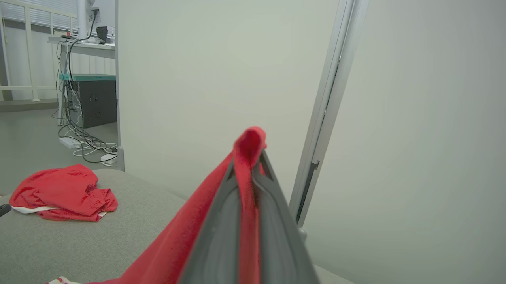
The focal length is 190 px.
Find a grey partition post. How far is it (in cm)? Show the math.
Pixel: (327, 113)
Edge pixels: (314, 108), (337, 114)
Apparent size = √((337 - 314)² + (114 - 108)²) = 24 px
Real size ≈ 6.6 cm
Depth = focal length × real size / apparent size = 190 × 6.6 / 24 = 52.2 cm
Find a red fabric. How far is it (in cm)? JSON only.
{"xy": [62, 188], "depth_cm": 43.2}
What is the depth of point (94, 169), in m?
1.20
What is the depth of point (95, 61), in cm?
253.2
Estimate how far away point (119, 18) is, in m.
0.87
